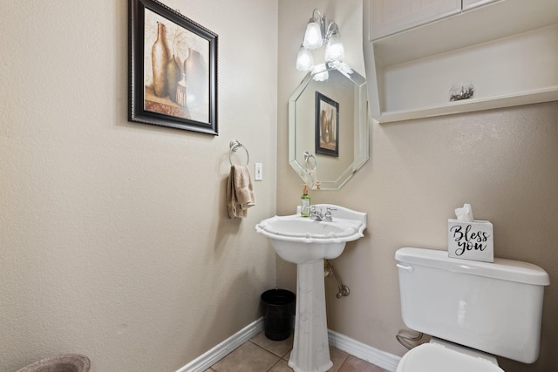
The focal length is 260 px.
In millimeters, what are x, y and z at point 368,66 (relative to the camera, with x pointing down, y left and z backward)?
(-613, -459, -1343)

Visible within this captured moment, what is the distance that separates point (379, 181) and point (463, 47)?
0.76m

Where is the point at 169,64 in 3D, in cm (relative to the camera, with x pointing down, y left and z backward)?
(-59, 53, -127)

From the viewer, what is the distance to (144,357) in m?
1.23

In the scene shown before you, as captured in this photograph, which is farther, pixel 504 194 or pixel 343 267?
pixel 343 267

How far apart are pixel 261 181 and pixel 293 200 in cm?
27

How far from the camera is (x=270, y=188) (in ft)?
6.24

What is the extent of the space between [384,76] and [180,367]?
6.29 feet

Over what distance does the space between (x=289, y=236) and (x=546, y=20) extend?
1405mm

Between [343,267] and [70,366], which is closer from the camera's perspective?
[70,366]

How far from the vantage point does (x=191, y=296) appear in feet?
4.64

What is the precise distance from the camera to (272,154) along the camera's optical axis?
6.27 feet

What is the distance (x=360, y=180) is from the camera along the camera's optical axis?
157cm

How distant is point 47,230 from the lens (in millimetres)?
955

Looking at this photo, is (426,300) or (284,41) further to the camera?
(284,41)

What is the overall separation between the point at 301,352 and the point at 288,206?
0.89 metres

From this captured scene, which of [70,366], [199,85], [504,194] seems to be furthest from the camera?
[199,85]

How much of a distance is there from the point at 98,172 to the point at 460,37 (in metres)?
1.69

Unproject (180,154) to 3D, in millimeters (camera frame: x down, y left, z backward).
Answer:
(-162, 512, -1353)

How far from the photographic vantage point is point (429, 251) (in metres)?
1.29

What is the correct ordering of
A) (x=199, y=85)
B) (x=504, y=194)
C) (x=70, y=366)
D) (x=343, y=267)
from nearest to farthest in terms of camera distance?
(x=70, y=366)
(x=504, y=194)
(x=199, y=85)
(x=343, y=267)

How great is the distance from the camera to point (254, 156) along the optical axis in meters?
1.77

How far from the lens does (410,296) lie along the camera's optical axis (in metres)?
1.25
